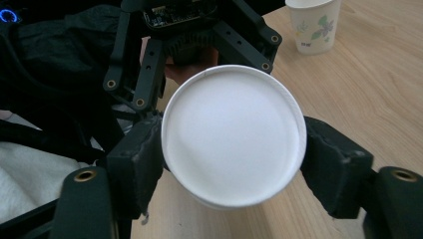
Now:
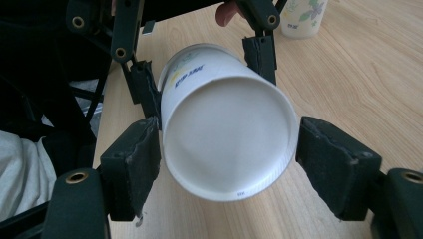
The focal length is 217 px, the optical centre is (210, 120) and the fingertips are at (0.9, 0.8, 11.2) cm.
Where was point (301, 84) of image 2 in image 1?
[317, 99]
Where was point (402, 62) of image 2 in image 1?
[422, 69]
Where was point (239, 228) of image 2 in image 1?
[261, 238]
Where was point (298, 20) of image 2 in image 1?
[310, 38]
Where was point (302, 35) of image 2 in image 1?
[316, 51]
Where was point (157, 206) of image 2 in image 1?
[189, 219]
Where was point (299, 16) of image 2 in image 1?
[311, 35]
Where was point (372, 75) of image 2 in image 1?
[389, 85]
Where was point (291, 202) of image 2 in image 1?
[309, 214]
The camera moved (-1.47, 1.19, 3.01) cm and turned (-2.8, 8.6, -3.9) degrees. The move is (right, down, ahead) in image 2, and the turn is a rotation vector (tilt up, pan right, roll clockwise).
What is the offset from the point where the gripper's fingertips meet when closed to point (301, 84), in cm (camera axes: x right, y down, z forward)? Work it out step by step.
Match in image 1: (317, 99)
Lens distortion: small
Without the rotation = (317, 99) rotated by (2.8, -8.6, 3.9) degrees = (281, 96)
Shift in x = 281 − 301 = -20 px
Pixels from centre = 281 − 210 = 71 px
Depth = (focal length × move right − pixels from centre × move ahead) / shift = (217 × (-1.47) − 71 × 3.01) / (-20) = (-318.99 − 213.71) / (-20) = -532.7 / (-20) = 26.6 cm
Right of the camera = (x − centre x) × depth / focal length = (301 − 210) × 26.6 / 217 = 11.2 cm
Down from the camera = (y − centre y) × depth / focal length = (84 − 120) × 26.6 / 217 = -4.4 cm
Offset = (right, down, depth) − fingertips = (11.2, -4.4, 26.6) − (0.9, 0.8, 11.2) = (10.3, -5.2, 15.4) cm
Between the fingers? no
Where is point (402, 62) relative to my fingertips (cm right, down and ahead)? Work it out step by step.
Match in image 1: (422, 69)
Lens distortion: small
Without the rotation = (422, 69) rotated by (2.8, -8.6, 3.9) degrees = (371, 77)
Shift in x = 371 − 402 = -31 px
Pixels from centre = 371 − 210 = 161 px
Depth = (focal length × move right − pixels from centre × move ahead) / shift = (217 × (-1.47) − 161 × 3.01) / (-31) = (-318.99 − 484.61) / (-31) = -803.6 / (-31) = 25.9 cm
Right of the camera ≈ 23.1 cm
Down from the camera ≈ -7.0 cm
Offset = (right, down, depth) − fingertips = (23.1, -7.0, 25.9) − (0.9, 0.8, 11.2) = (22.2, -7.8, 14.7) cm
Between the fingers? no
